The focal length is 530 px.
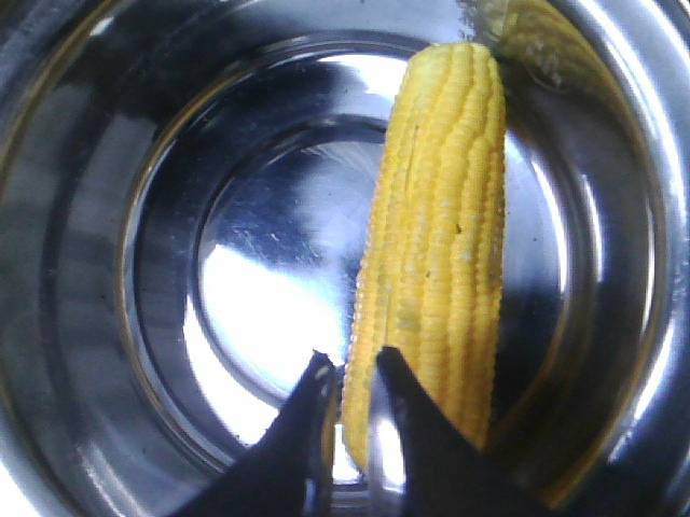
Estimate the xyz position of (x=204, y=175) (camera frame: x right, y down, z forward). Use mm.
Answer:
(-61, -31, 223)

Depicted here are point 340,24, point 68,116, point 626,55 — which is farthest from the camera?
point 340,24

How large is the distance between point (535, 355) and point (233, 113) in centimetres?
14.9

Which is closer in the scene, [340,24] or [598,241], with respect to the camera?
[598,241]

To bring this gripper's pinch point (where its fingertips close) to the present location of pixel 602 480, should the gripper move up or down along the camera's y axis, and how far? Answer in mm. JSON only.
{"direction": "down", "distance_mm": 24}

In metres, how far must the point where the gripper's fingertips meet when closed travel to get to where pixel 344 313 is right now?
0.097

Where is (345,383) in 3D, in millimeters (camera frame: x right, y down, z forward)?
(-1, 40, 155)

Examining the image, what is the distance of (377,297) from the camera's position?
0.154 metres

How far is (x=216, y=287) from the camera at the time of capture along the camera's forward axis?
0.224 meters

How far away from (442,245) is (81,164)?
0.433ft

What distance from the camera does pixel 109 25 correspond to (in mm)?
168

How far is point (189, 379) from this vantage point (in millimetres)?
214

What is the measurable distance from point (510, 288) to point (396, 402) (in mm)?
109

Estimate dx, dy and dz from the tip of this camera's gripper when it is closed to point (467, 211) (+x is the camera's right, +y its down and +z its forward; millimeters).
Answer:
(33, -42, 33)

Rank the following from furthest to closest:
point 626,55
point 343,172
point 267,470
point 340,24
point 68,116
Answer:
1. point 343,172
2. point 340,24
3. point 68,116
4. point 626,55
5. point 267,470

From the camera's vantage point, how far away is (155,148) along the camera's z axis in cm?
21.1

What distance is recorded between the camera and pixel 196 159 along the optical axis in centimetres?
22.1

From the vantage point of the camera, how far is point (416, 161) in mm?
158

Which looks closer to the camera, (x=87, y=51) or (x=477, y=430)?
(x=477, y=430)

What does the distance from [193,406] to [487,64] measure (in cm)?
16.5

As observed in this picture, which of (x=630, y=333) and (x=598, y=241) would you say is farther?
(x=598, y=241)

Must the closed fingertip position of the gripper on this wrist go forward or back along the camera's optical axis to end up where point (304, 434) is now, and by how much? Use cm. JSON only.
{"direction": "back", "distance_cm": 3.6}

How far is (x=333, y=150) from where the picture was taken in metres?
0.225

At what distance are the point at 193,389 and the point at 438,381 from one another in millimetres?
113

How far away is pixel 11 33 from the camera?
0.156 meters

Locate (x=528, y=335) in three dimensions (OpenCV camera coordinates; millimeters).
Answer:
(61, 30, 180)

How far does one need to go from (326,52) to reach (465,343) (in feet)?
0.419
